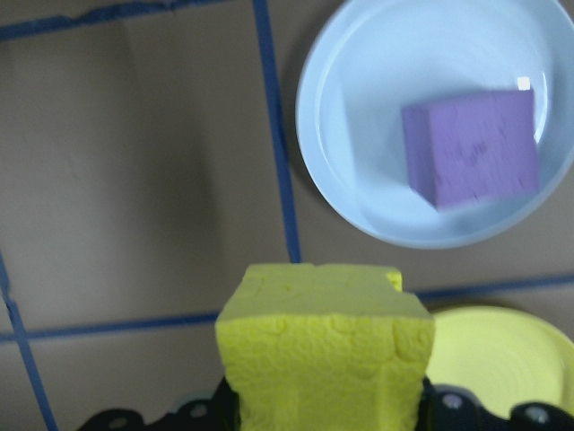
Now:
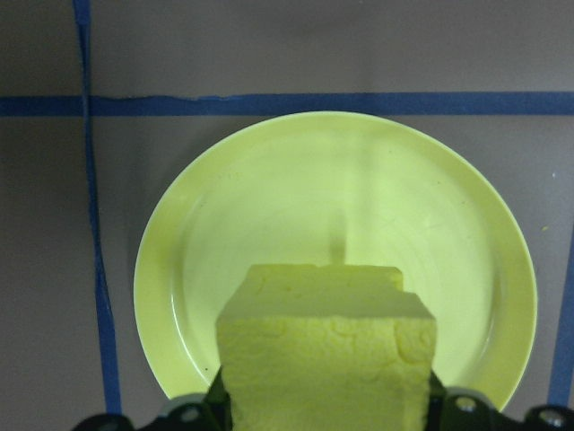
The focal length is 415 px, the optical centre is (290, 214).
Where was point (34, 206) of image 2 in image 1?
hidden
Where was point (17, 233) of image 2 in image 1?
hidden
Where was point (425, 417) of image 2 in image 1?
on the gripper
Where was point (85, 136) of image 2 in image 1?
hidden
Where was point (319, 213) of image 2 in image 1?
[455, 351]
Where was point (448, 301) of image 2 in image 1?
[540, 389]
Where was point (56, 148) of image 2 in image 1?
hidden
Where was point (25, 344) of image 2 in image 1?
out of view
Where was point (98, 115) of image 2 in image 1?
hidden
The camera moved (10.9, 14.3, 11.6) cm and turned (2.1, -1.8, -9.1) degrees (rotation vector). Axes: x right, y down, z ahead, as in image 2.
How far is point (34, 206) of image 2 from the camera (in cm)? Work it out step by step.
In image 1: hidden, so can't triangulate
Estimated depth ≈ 23.1 cm
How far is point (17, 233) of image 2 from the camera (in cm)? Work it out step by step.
In image 1: hidden, so can't triangulate
Estimated depth ≈ 23.6 cm
